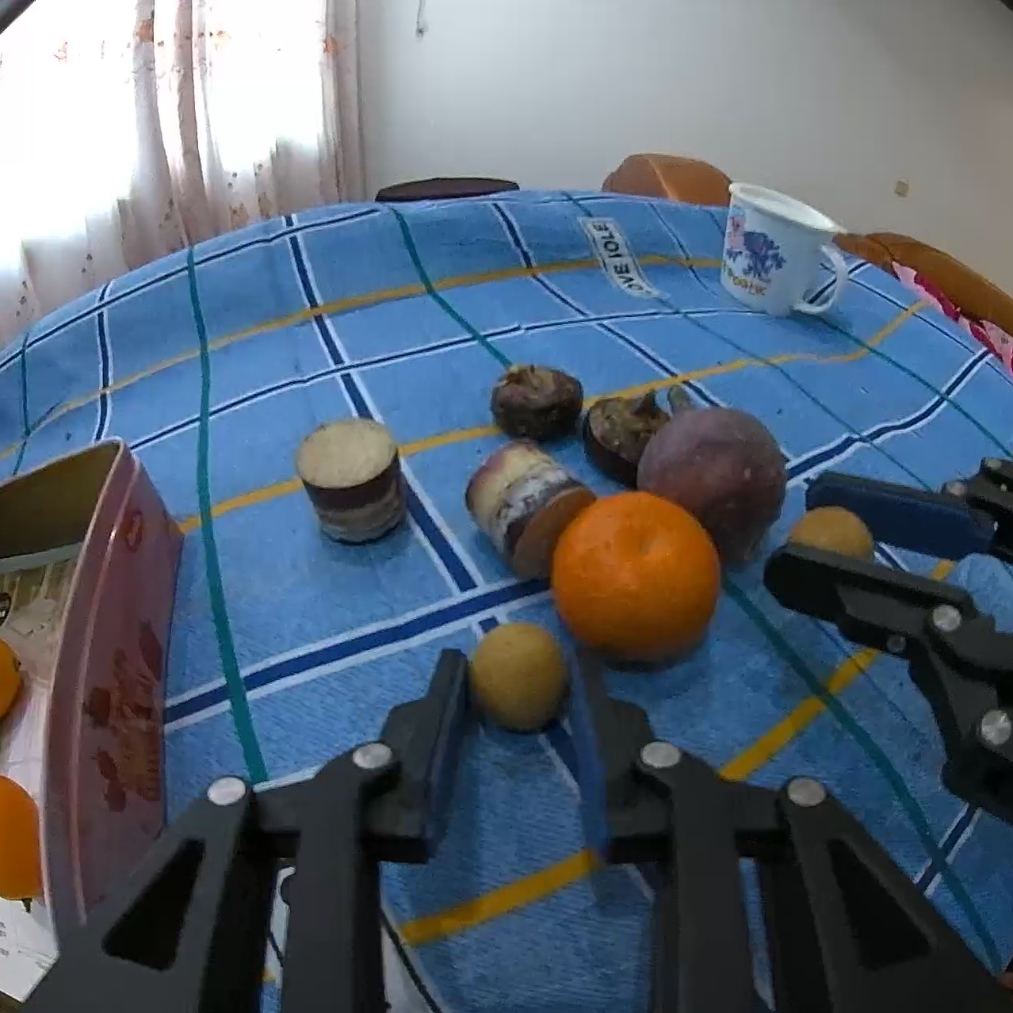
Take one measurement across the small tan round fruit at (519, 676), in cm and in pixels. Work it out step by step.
Physical span: about 2.7 cm
Edges: (519, 622), (519, 732)
Span in pixels = 732 - 622 = 110 px
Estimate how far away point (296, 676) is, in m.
0.12
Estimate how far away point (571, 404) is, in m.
0.19
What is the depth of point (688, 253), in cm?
35.5
